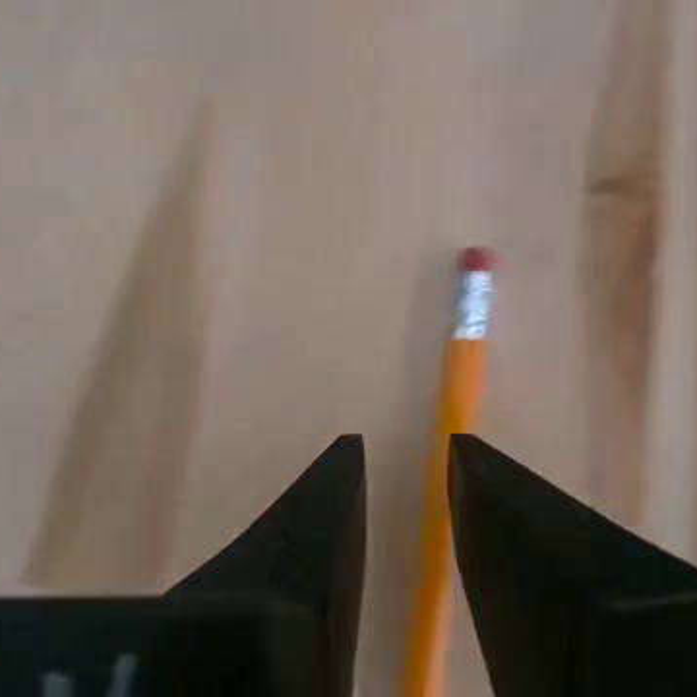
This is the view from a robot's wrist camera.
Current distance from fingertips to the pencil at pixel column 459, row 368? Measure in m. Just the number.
0.019

